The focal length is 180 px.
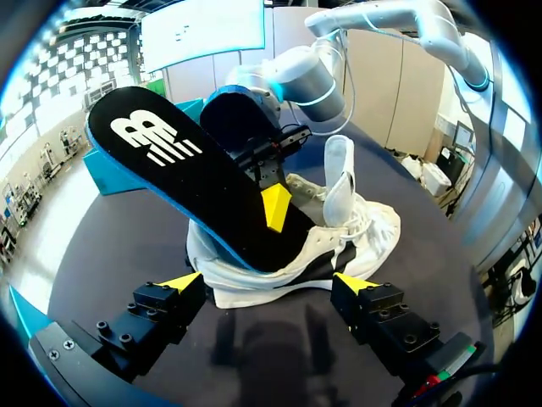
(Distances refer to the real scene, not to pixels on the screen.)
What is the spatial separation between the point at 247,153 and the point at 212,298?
182 mm

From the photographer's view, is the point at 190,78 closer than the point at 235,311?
No

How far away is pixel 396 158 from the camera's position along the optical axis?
2.106 metres

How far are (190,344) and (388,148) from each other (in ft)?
9.521

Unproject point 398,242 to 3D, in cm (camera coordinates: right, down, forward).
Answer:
(22.2, 5.9, 24.6)

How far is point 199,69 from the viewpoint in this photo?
160.2 cm

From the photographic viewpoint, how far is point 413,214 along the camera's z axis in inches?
11.40

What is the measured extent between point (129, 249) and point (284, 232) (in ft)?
0.930

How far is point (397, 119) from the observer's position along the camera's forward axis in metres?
1.769

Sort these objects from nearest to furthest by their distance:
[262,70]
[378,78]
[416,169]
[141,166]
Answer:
[141,166]
[262,70]
[378,78]
[416,169]

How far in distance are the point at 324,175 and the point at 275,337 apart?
335 mm

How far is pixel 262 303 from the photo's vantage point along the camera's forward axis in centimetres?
19.1

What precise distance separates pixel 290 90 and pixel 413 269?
0.352 meters

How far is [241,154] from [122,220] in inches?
12.64

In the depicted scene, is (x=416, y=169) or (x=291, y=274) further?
(x=416, y=169)

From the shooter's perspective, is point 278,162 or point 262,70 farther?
point 262,70

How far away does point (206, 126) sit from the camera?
0.175 meters

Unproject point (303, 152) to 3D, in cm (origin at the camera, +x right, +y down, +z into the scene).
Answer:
(9.4, -15.3, 47.3)

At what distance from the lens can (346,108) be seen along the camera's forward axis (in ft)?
5.962

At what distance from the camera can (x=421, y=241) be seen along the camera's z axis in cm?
24.1

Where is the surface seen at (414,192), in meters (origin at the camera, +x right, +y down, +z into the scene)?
(0.366, -0.037, 0.342)

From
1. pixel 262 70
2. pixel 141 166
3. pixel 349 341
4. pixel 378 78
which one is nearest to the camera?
pixel 141 166

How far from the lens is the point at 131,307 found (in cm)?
5.4
